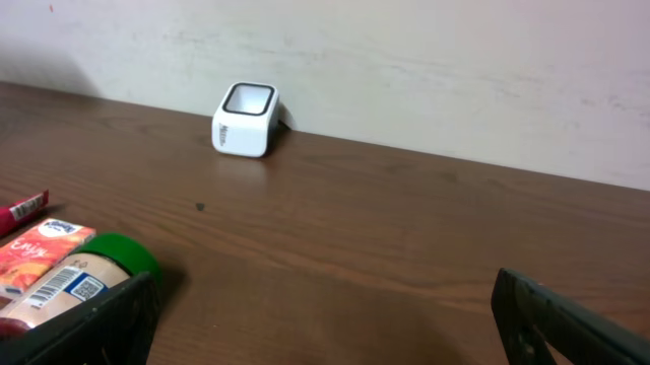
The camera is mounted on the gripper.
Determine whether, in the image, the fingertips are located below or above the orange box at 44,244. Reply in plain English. The fingertips appear below the orange box at 44,244 in the image.
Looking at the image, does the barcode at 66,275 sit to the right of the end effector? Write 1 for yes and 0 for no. 0
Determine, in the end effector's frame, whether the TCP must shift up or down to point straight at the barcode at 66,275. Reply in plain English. To aim directly at the barcode at 66,275, the end effector must shift, in its own frame, down.
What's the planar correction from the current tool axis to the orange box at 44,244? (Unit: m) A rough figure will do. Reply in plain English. Move 0.25 metres to the left and 0.10 metres down.
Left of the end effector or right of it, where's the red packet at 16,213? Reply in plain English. The red packet at 16,213? left.
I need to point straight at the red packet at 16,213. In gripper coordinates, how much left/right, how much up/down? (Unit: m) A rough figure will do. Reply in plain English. In gripper coordinates, pointing the fingers straight at the red packet at 16,213 calls for a shift of 0.31 metres to the left and 0.10 metres down.
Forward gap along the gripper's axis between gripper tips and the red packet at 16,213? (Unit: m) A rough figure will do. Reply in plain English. Approximately 0.21 metres.
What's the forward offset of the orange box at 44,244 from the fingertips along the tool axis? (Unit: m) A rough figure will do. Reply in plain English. Estimated 0.16 metres.
